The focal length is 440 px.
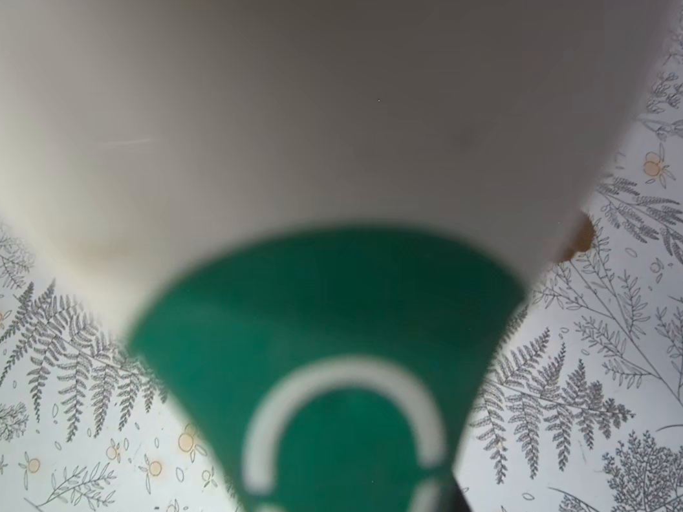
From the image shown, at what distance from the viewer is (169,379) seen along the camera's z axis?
0.048 m

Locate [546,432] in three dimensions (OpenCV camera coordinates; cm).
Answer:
(12.6, 10.0, 27.1)

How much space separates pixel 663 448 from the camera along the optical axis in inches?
10.16

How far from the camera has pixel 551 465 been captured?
0.266 m

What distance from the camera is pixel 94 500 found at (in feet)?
1.014

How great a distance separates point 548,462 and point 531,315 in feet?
0.266

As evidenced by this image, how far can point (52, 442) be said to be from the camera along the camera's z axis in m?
0.323

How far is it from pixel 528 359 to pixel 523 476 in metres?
0.064

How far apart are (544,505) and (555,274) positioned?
130 mm

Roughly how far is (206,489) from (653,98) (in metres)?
0.403

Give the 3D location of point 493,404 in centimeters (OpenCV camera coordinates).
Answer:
(9.7, 8.6, 27.9)

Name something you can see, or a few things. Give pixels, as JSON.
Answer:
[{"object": "white brush", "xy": [273, 58]}]

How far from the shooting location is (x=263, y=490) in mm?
48

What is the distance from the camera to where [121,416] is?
31.9 centimetres

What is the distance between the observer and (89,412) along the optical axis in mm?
324
